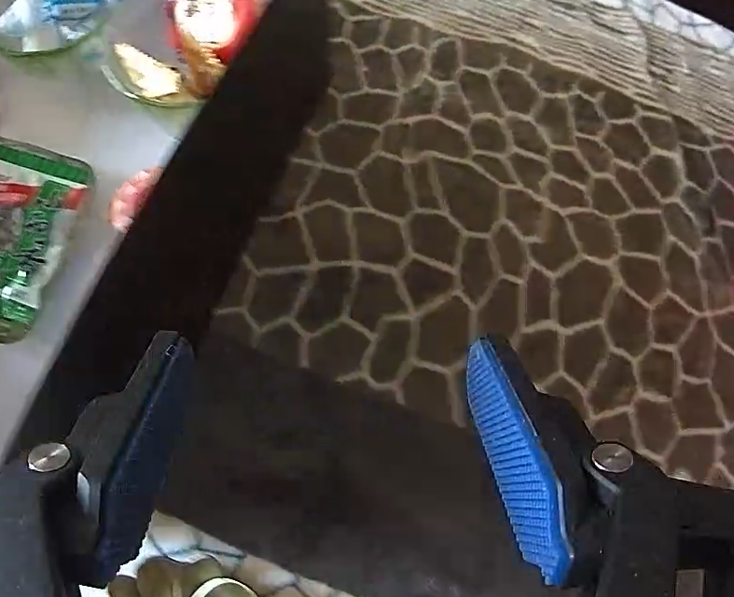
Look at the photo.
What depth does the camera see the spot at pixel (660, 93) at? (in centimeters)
34.1 cm
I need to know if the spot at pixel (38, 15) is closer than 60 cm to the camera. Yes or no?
yes
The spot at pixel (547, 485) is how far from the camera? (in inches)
3.1 in
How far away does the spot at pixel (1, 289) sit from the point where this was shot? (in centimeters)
24.4 cm
